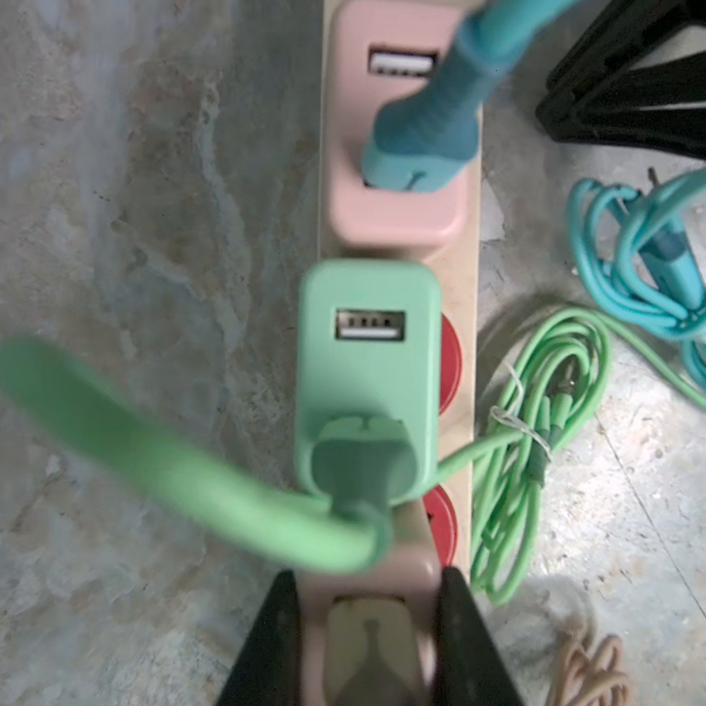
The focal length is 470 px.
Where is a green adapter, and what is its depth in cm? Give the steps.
Position in the image: (368, 368)
Edge pixels: (297, 387), (438, 391)
Size in pixels = √((438 - 297)² + (391 - 387)²) = 141 px
Actual size ≈ 2.7 cm
Depth = focal length × actual size / size in pixels = 470 × 2.7 / 141 = 9.0 cm
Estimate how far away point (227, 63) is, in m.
0.17
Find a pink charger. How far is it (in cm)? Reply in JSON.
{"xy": [392, 37], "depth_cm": 10.3}
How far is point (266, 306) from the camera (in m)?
0.18
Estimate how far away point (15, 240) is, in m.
0.17
